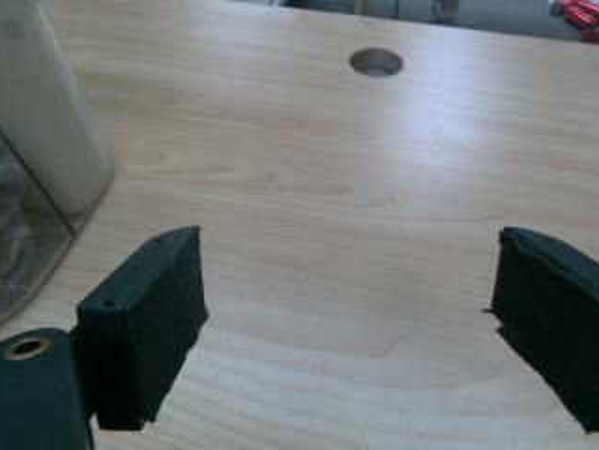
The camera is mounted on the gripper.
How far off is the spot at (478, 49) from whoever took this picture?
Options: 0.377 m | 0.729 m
0.377 m
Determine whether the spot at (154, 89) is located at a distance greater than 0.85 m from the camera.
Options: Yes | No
No
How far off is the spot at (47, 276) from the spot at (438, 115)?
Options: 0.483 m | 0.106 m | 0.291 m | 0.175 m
0.291 m
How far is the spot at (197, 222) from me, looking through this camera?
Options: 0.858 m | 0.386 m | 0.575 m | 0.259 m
0.259 m
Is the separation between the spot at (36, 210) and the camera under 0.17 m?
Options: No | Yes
No
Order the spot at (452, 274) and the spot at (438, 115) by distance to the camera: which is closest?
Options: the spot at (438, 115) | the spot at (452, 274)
the spot at (452, 274)
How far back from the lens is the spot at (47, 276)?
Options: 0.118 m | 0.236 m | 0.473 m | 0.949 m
0.236 m
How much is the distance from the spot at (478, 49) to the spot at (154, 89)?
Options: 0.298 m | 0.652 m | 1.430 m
0.298 m
